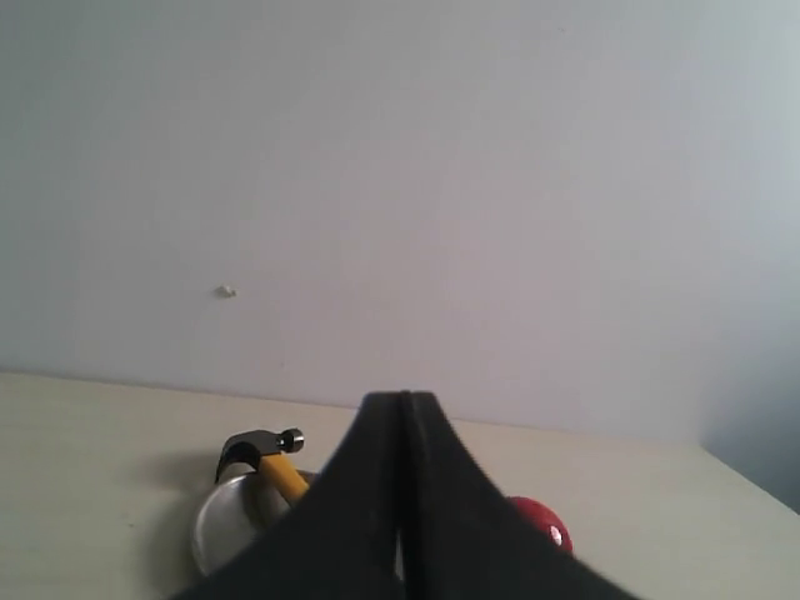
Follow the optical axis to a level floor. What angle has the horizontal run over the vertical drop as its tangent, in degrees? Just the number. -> 76
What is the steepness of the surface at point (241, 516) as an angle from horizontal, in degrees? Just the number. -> 21
